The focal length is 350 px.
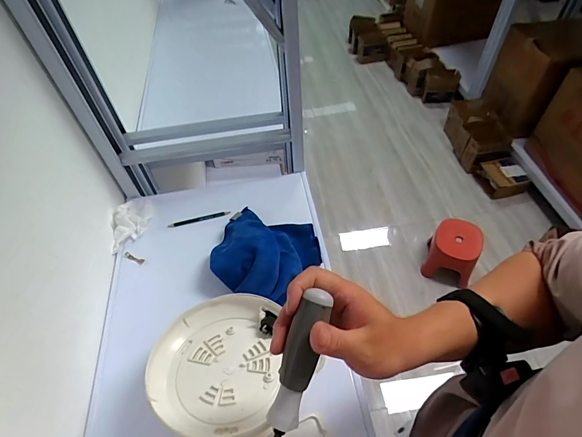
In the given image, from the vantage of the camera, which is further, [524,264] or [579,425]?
[524,264]

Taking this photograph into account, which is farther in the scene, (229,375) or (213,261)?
(213,261)

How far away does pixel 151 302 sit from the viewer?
63.2 cm

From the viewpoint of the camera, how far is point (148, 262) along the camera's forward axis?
68.9 cm

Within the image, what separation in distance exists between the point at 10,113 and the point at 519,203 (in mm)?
2299

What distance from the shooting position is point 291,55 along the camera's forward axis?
0.62m

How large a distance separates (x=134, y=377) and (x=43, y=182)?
1.220ft

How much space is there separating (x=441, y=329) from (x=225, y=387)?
11.19 inches

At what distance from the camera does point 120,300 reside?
2.093ft

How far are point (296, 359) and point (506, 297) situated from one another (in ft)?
0.80

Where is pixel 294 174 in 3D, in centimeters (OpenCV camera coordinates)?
(0.8, -10.4, 82.9)

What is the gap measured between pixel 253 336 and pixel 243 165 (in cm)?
45.4

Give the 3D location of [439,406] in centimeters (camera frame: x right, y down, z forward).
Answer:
(21.9, 27.6, 51.9)

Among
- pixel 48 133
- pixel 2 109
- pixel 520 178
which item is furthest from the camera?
pixel 520 178

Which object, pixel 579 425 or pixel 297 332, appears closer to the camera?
pixel 579 425

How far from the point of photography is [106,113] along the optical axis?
69.7cm

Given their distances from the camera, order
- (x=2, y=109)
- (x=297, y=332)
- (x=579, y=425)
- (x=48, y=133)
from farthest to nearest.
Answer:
(x=48, y=133)
(x=2, y=109)
(x=297, y=332)
(x=579, y=425)

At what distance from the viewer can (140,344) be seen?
1.917 ft

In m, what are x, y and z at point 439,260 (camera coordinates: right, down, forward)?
(0.688, 0.194, 1.633)

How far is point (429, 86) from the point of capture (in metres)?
2.58

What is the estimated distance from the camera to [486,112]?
7.199 feet

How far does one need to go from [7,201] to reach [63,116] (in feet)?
0.56

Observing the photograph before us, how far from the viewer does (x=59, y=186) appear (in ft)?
2.09
